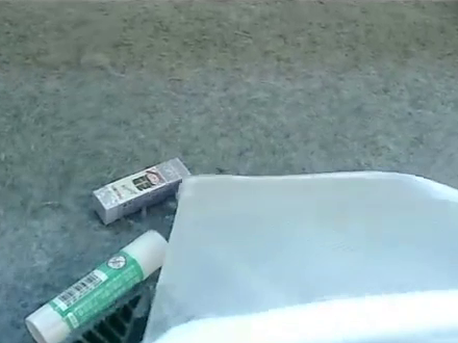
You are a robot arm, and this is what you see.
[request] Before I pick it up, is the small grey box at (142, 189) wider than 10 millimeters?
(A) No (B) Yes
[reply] (B)
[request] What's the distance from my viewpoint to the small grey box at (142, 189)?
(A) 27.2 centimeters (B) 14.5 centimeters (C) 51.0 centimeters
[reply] (A)
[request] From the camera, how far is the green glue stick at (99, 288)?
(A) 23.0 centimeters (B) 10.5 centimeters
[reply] (A)
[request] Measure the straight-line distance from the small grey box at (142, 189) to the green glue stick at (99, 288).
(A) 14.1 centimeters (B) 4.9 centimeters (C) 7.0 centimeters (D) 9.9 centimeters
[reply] (C)
